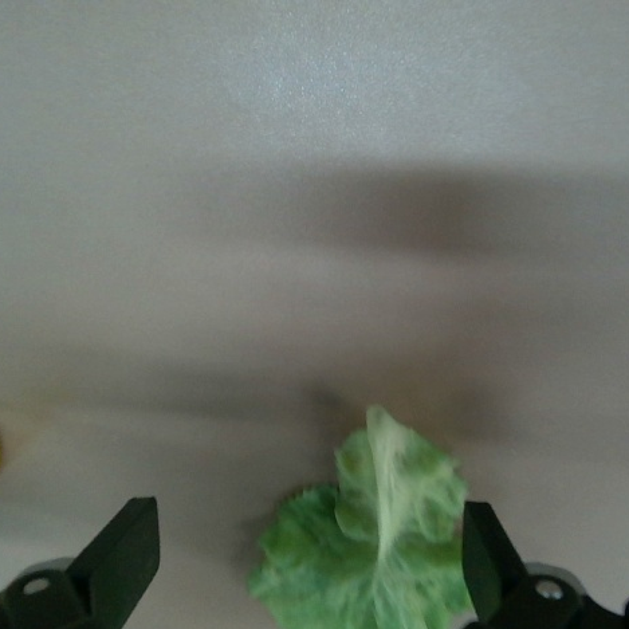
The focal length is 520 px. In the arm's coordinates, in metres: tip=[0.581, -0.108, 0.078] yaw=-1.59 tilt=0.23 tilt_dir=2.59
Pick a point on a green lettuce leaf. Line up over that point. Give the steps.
Green lettuce leaf: at (362, 563)
Going straight down, the gripper lands at: (343, 400)
Gap right in the image ≈ 0.010 m
Gap up in the image ≈ -0.079 m
Image right, in the arm's axes = (cos(yaw), sin(yaw)) = (cos(-1.59), sin(-1.59)) = (-0.019, -1.000)
Image up, in the arm's axes = (-sin(yaw), cos(yaw)) = (1.000, -0.019)
Move = gap right × image right + gap up × image up = 0.010 × (-0.019, -1.000) + (-0.079) × (1.000, -0.019) = (-0.079, -0.008) m
New position = tip + move = (0.581, -0.108) + (-0.079, -0.008) = (0.502, -0.116) m
Distance to move = √((-0.079)² + (-0.008)²) = 0.079 m
Already lined up (within 0.02 m)? 0.079 ≥ 0.02, so no
